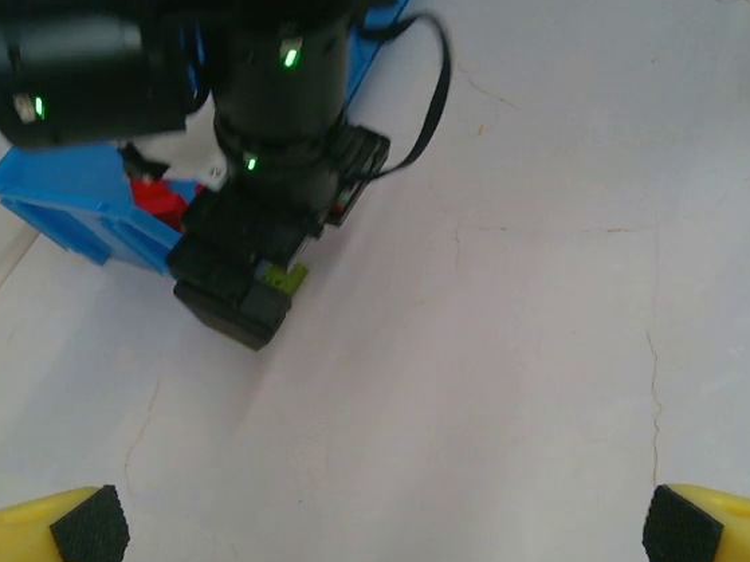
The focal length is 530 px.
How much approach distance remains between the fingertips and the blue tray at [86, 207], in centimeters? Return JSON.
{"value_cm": 30.3}
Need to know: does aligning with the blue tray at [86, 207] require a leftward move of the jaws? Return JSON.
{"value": true}
